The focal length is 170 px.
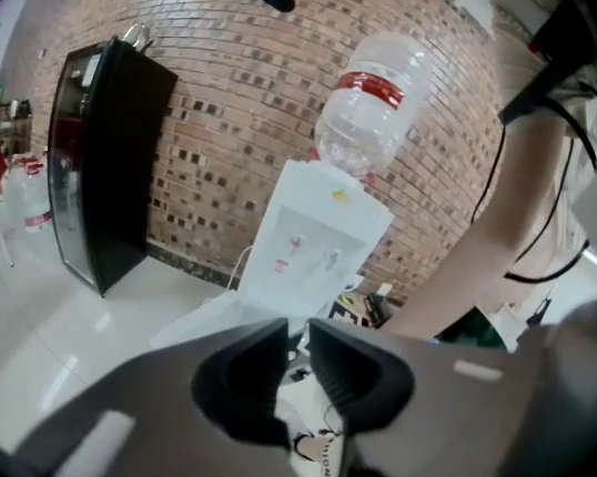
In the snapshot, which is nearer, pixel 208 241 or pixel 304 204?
pixel 304 204

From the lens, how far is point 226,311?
48.4cm

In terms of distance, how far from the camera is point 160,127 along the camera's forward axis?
572mm

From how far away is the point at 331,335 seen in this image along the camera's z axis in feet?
0.26

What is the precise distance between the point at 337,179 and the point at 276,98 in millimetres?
552

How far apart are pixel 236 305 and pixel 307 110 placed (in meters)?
0.82

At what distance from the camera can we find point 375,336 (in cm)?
6.9

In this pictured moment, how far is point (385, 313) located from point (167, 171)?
138.6 cm

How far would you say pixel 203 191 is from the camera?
29.30 inches

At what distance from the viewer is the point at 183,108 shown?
0.56m

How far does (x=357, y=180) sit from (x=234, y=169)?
558 mm

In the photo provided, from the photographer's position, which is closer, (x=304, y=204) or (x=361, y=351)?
(x=361, y=351)

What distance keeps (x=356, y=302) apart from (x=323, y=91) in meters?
1.11

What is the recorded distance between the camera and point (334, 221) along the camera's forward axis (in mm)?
394

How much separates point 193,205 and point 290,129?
0.60 metres

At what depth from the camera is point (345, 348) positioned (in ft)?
0.23

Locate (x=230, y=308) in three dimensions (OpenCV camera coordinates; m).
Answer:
(-0.221, 0.230, 0.497)

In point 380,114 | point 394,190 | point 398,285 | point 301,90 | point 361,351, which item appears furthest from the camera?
point 398,285

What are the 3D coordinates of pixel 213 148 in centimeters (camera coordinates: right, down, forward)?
(-38.6, -41.7, 66.3)

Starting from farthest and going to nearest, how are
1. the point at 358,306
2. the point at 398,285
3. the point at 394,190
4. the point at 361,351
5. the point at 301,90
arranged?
the point at 398,285, the point at 358,306, the point at 394,190, the point at 301,90, the point at 361,351

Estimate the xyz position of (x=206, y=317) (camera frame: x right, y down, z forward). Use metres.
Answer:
(-0.253, 0.221, 0.402)

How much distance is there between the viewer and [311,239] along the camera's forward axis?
0.41m

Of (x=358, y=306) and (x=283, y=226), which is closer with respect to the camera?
(x=283, y=226)
